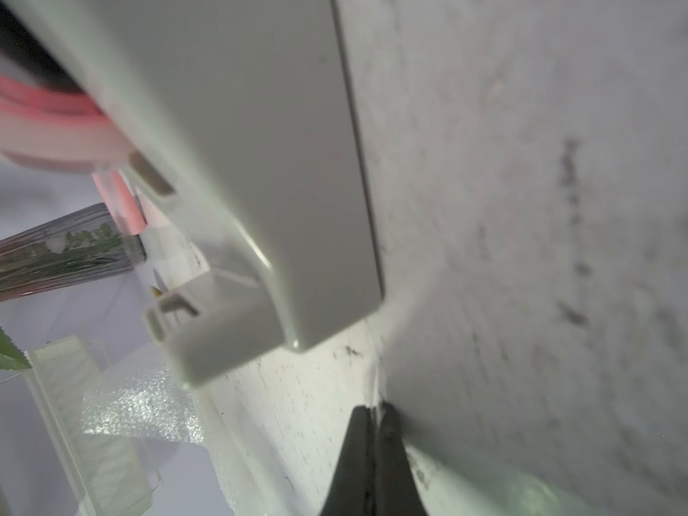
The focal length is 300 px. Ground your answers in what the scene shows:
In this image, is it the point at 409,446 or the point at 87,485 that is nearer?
the point at 409,446

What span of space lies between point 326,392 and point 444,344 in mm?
82

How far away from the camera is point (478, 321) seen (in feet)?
0.190

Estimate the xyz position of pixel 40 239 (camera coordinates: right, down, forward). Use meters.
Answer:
(-0.410, -0.024, 0.446)

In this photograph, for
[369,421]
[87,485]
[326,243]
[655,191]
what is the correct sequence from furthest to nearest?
[87,485] > [369,421] > [326,243] > [655,191]

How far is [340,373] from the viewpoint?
4.60 inches

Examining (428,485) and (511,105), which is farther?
(428,485)

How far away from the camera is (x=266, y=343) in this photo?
0.067m

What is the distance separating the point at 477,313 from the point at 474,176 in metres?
0.025

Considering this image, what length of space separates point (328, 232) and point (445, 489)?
81mm

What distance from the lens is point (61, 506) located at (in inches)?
24.53

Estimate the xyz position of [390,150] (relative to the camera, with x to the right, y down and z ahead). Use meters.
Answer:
(0.009, -0.019, 0.058)

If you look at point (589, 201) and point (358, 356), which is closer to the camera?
point (589, 201)

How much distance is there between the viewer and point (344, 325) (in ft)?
0.237

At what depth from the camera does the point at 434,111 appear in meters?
0.048

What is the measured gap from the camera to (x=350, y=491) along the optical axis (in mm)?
64

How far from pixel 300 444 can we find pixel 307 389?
0.214 ft

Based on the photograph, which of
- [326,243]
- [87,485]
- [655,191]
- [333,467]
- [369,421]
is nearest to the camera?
[655,191]

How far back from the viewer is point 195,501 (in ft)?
2.214

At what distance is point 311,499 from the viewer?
22.7 centimetres

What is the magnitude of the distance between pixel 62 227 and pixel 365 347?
0.548m

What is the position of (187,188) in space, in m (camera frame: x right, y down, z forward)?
(-0.028, -0.012, 0.056)
